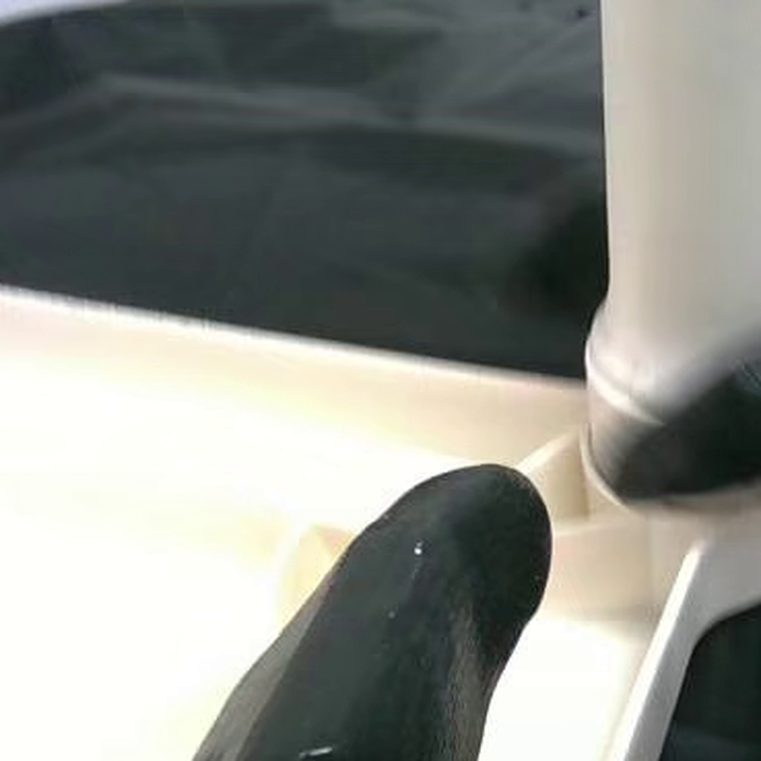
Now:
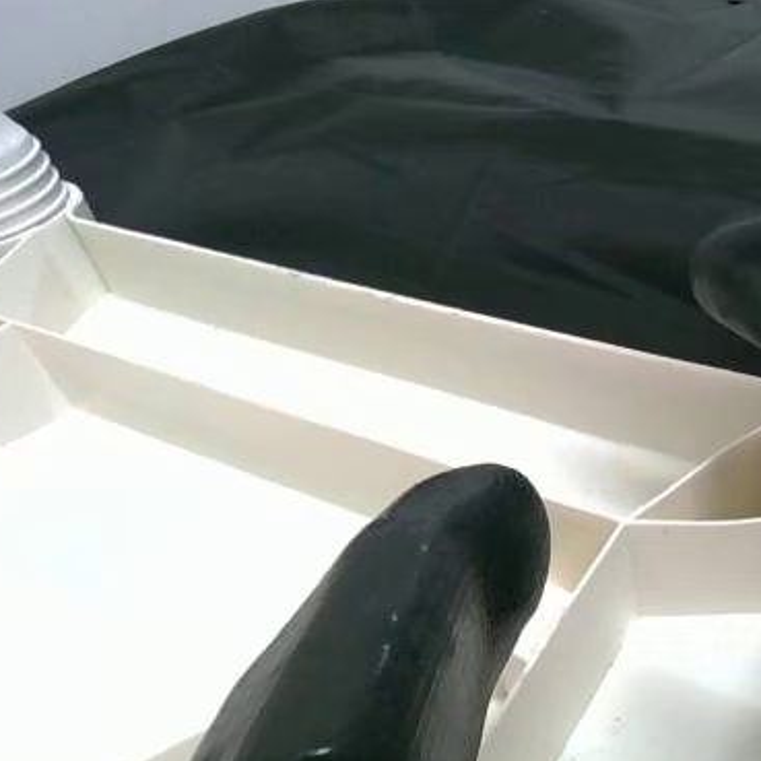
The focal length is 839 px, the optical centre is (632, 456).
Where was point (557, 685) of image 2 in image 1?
hidden
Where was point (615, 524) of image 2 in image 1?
hidden
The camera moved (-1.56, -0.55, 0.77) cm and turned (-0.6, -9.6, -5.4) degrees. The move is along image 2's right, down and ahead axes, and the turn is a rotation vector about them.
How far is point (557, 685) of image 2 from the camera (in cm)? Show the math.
Same point in image 1: hidden, so can't triangulate
Depth by eye: about 18.0 cm
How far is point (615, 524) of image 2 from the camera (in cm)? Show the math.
Same point in image 1: hidden, so can't triangulate
Depth by eye: about 19.5 cm
